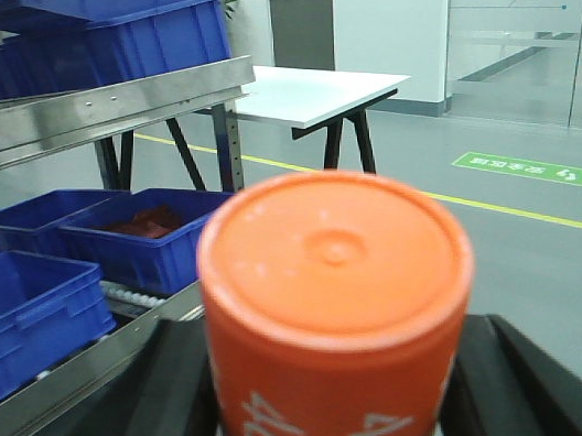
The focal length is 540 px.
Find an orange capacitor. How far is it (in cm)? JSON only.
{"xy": [338, 291], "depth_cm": 7.9}
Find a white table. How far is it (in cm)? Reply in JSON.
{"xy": [312, 90], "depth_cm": 186.3}
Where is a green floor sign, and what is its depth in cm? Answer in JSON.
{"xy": [526, 170], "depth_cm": 285.1}
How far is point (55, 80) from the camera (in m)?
1.296
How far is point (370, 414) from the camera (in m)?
0.079
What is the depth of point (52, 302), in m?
1.188
